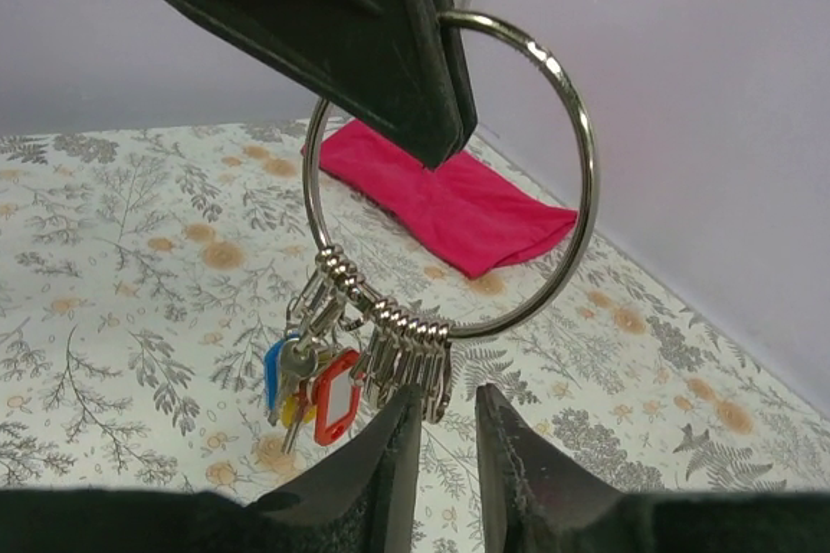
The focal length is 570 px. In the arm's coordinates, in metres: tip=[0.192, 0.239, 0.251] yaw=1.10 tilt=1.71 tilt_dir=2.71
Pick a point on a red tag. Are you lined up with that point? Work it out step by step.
Red tag: at (337, 395)
Spot straight below the gripper: below the picture
Offset right in the picture ≈ -0.030 m
Offset up in the picture ≈ 0.036 m
Picture right, in the arm's axes = (cos(yaw), sin(yaw)) = (cos(1.10), sin(1.10)) = (0.454, 0.891)
Picture up, in the arm's axes = (-sin(yaw), cos(yaw)) = (-0.891, 0.454)
Move = offset right * picture right + offset up * picture up = -0.030 * (0.454, 0.891) + 0.036 * (-0.891, 0.454) = (-0.046, -0.010) m
Target = tip + move = (0.192, 0.239) + (-0.046, -0.010) = (0.146, 0.229) m
Length of the move = sqrt((-0.046)^2 + (-0.010)^2) = 0.047 m
Lined up (within 0.02 m)? 0.047 >= 0.02, so no
